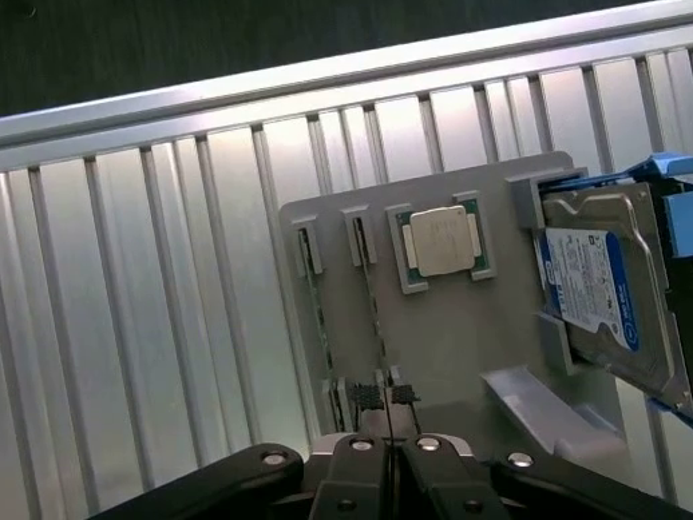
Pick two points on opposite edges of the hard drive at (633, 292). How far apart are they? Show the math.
True size ≈ 10.0 cm
Endpoints: (612, 185), (654, 398)
Size in pixels = sqrt((654 - 612)^2 + (398 - 185)^2) = 217 px
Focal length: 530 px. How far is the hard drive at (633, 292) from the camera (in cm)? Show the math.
Distance = focal length * true size / size in pixels = 530 * 10.0 / 217 = 24.4 cm
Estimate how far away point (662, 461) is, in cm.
37.3
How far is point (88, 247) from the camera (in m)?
0.365
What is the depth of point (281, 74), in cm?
37.2
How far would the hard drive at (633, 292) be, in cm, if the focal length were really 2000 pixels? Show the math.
Distance = focal length * true size / size in pixels = 2000 * 10.0 / 217 = 92.2 cm
